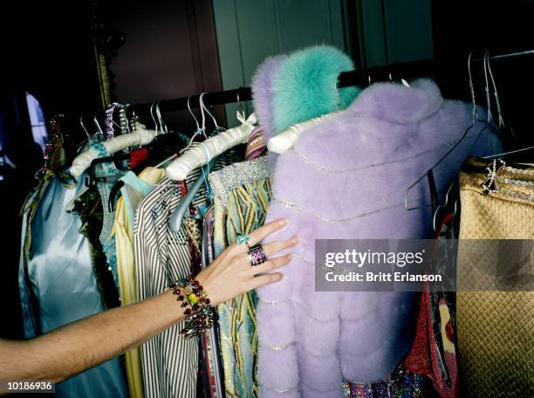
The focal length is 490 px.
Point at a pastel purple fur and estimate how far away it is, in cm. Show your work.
Location: (376, 210)
Opposite edges: (295, 396), (400, 85)
Apparent size = √((400 - 295)² + (396 - 85)²) = 328 px
Physical size ≈ 52.3 cm
Distance from the camera = focal length · physical size / apparent size = 490 · 52.3 / 328 = 78.1 cm
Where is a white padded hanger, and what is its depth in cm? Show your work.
Location: (211, 148)
Opposite edges: (167, 175), (256, 120)
Apparent size = √((256 - 167)² + (175 - 120)²) = 105 px
Physical size ≈ 18.9 cm
Distance from the camera = focal length · physical size / apparent size = 490 · 18.9 / 105 = 88.2 cm
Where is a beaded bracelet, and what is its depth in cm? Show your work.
Location: (195, 307)
Opposite edges: (185, 278), (201, 333)
Apparent size = √((201 - 185)² + (333 - 278)²) = 57 px
Physical size ≈ 9.5 cm
Distance from the camera = focal length · physical size / apparent size = 490 · 9.5 / 57 = 81.7 cm
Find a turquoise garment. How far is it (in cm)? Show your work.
Location: (106, 214)
Opposite edges: (101, 142), (117, 287)
Apparent size = √((117 - 101)² + (287 - 142)²) = 146 px
Physical size ≈ 31.6 cm
Distance from the camera = focal length · physical size / apparent size = 490 · 31.6 / 146 = 106.1 cm
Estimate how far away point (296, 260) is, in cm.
77.5
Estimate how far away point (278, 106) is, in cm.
80.0
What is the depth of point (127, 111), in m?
1.153
